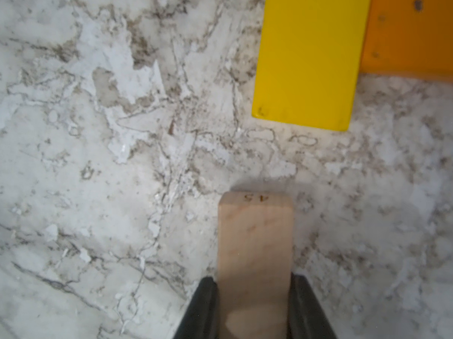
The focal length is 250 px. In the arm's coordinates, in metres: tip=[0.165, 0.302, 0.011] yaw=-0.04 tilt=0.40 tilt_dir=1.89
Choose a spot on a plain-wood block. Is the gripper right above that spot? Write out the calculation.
Plain-wood block: pixel (254, 233)
Spot straight below the gripper: (247, 293)
Error right in the image ≈ 0.004 m
Error up in the image ≈ 0.026 m
Image right, in the arm's axes = (cos(yaw), sin(yaw)) = (cos(-0.04), sin(-0.04)) = (0.999, -0.040)
Image up, in the arm's axes = (-sin(yaw), cos(yaw)) = (0.040, 0.999)
Move = error right × image right + error up × image up = 0.004 × (0.999, -0.040) + 0.026 × (0.040, 0.999) = (0.005, 0.026) m
New position = tip + move = (0.165, 0.302) + (0.005, 0.026) = (0.170, 0.328) m
Distance to move = √(0.005² + 0.026²) = 0.026 m
Lined up (within 0.02 m)? 0.026 ≥ 0.02, so no
